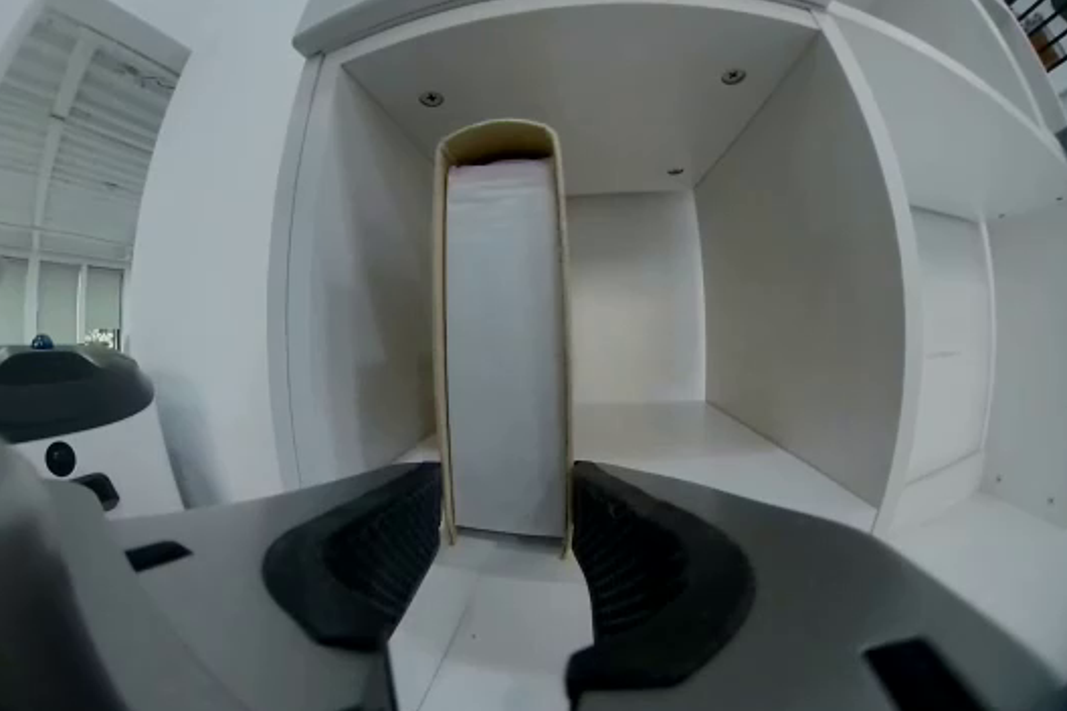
(1) Estimate the book at pixel (504, 346)'s real width, not how big it looks in the image. (Unit: m) Number only.
Solution: 0.046
(2) Let me know the depth of the book at pixel (504, 346). (Unit: m) Number only.
Solution: 0.100
